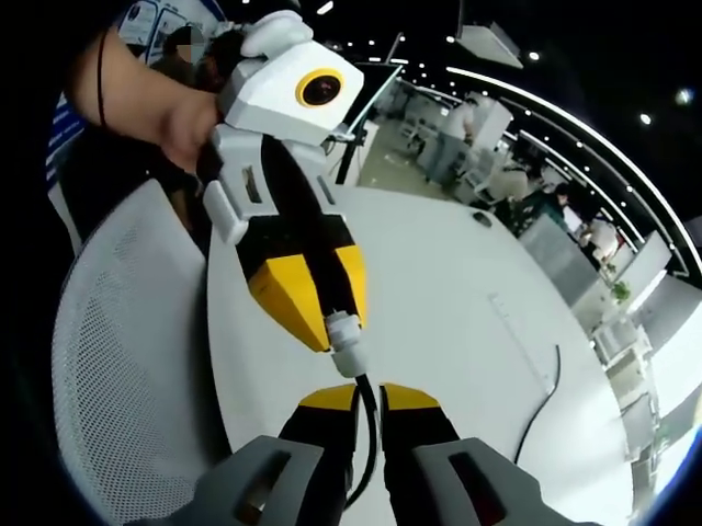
**Question:** How far does the spot at pixel (x=225, y=260) lie from the point of view of this shot?
**Answer:** Roughly 33.0 centimetres

**Question:** Need to know how much deeper the spot at pixel (x=352, y=189) is than the spot at pixel (x=394, y=361).
**Answer:** Roughly 32.8 centimetres

**Question:** Using depth, how far is the spot at pixel (x=308, y=193) from the spot at pixel (x=352, y=189)?
**Answer:** Roughly 55.3 centimetres

